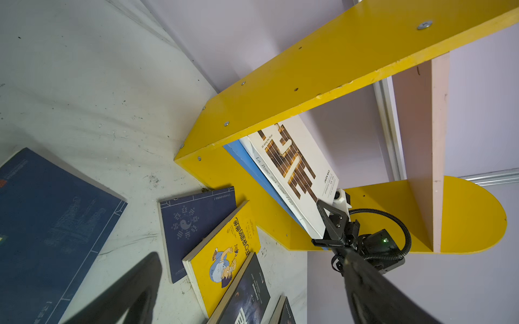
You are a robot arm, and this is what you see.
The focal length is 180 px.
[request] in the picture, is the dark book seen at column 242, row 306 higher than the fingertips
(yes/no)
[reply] No.
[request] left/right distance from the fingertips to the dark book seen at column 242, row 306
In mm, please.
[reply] Roughly 25 millimeters to the left for the dark book seen at column 242, row 306.
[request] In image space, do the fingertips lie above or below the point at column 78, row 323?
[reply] The fingertips appear above the point at column 78, row 323 in the frame.
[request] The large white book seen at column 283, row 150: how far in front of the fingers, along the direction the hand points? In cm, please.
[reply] About 27.9 centimeters along the axis.
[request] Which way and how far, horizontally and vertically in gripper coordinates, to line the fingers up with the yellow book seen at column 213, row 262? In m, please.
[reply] In the gripper's own frame, pointing the fingers straight at the yellow book seen at column 213, row 262 calls for a shift of 0.079 meters to the left and 0.248 meters down.
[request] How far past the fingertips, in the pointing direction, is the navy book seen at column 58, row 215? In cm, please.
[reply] That'd be 10.9 centimeters.
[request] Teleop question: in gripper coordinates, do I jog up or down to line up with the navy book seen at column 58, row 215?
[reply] For pointing at the navy book seen at column 58, row 215, the required vertical shift in the gripper's own frame is down.
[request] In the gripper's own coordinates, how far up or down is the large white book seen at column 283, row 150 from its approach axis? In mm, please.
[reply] The gripper's vertical error to the large white book seen at column 283, row 150, expressed in its own frame, is 63 millimeters down.
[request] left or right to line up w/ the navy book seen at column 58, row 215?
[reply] Left, I think.
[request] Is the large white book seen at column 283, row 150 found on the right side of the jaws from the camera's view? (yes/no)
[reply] yes
